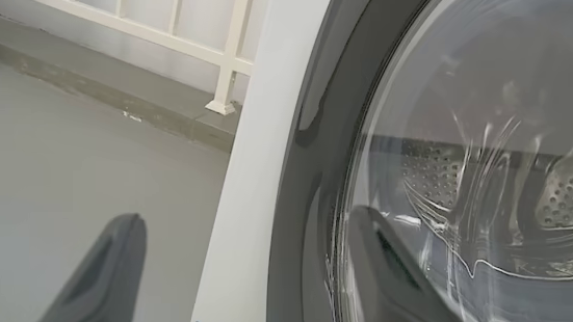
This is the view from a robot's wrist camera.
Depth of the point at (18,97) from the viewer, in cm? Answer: approximately 123.3 centimeters
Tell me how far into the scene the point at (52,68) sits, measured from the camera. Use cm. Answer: approximately 128.3 centimeters
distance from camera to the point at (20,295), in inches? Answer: approximately 28.4 inches
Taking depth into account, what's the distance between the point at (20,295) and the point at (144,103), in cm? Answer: approximately 61.3 centimeters
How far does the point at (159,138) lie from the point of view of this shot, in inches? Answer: approximately 48.6 inches
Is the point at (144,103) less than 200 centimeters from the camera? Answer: yep
